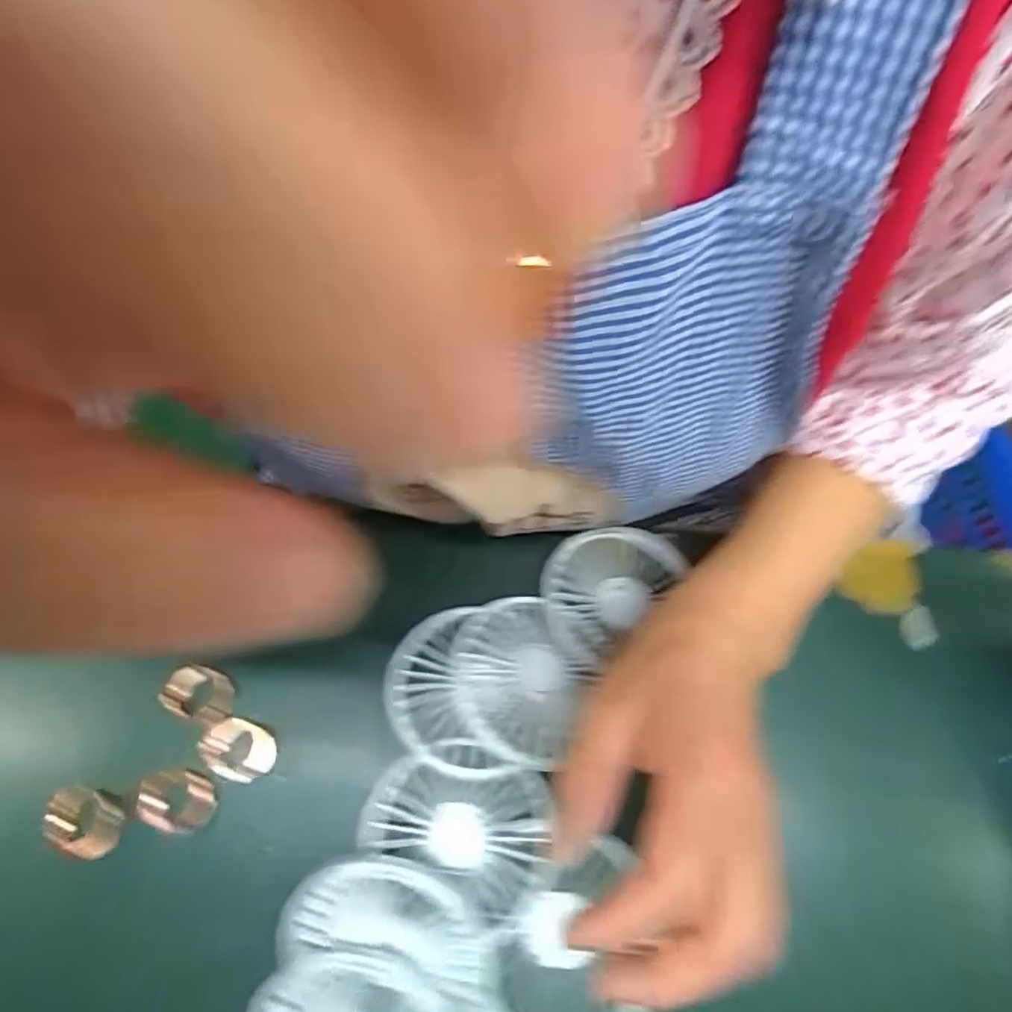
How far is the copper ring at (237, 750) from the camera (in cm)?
30.2
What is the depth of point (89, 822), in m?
0.28
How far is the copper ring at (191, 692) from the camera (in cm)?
31.0
